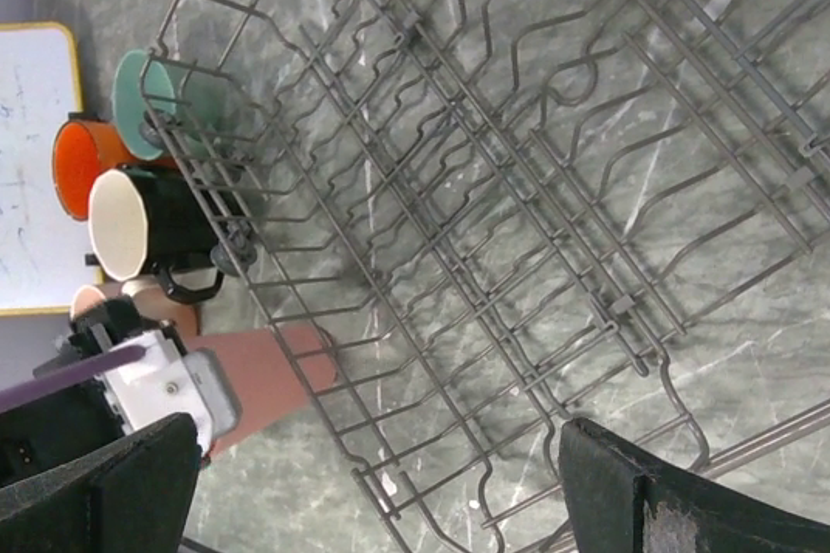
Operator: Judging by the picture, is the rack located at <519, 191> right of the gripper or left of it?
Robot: right
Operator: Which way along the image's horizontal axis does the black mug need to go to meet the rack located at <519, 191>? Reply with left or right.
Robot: right
